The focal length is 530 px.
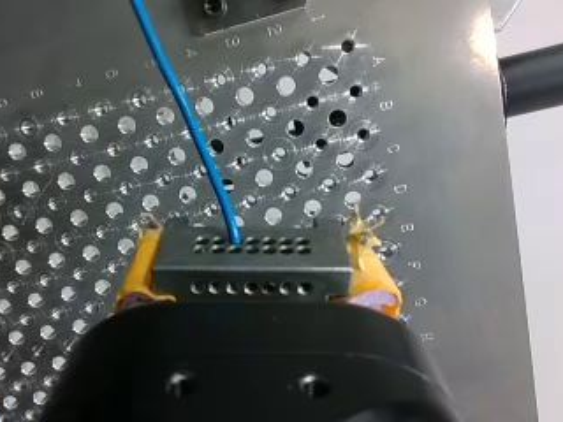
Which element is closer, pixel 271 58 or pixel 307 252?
pixel 307 252

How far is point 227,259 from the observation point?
11.6cm

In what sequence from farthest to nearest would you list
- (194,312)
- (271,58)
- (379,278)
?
1. (271,58)
2. (379,278)
3. (194,312)

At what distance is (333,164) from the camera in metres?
0.257

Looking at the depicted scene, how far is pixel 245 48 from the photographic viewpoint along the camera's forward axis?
0.801 feet

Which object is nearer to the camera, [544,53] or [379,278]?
[379,278]

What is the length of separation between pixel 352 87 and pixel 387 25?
3.0cm

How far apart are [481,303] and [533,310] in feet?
0.196

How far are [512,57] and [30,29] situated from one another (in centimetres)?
23.8

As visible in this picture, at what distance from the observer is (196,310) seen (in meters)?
0.086

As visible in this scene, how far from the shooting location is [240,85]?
249 millimetres

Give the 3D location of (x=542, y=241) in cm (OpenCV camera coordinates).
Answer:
(14.3, 1.7, 30.0)

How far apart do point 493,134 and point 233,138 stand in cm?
12.1

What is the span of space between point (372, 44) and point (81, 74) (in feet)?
0.452

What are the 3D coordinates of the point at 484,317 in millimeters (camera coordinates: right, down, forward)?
(103, 54, 274)

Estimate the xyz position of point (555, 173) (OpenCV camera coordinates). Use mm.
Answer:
(144, -20, 289)

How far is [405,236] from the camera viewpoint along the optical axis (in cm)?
26.5

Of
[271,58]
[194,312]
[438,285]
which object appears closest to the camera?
[194,312]

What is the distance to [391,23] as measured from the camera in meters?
0.239

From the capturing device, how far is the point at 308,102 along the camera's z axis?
9.84 inches

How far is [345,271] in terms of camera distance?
0.373 ft

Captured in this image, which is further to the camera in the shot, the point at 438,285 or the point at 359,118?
the point at 438,285

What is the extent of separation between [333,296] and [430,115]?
0.156 metres
